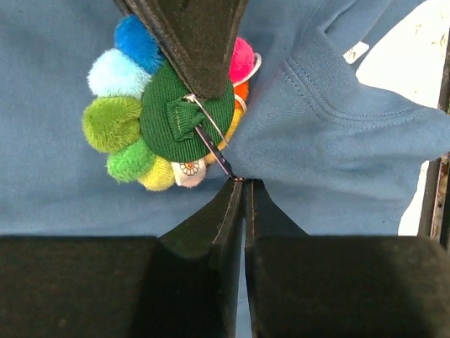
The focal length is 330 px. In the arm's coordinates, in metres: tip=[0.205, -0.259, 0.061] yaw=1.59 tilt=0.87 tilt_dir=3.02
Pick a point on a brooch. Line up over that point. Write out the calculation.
Brooch: at (161, 123)
Where the gripper would land: (237, 171)
Error right in the image ≈ -0.034 m
Error up in the image ≈ 0.025 m
Image right, in the arm's axes = (cos(yaw), sin(yaw)) = (cos(1.59), sin(1.59)) = (-0.019, 1.000)
Image up, in the arm's axes = (-sin(yaw), cos(yaw)) = (-1.000, -0.019)
Move = error right × image right + error up × image up = -0.034 × (-0.019, 1.000) + 0.025 × (-1.000, -0.019) = (-0.024, -0.034) m
New position = tip + move = (0.205, -0.259) + (-0.024, -0.034) = (0.181, -0.293) m
Length of the move = √((-0.024)² + (-0.034)²) = 0.042 m
Lined up before the move (within 0.02 m)? 0.042 ≥ 0.02, so no
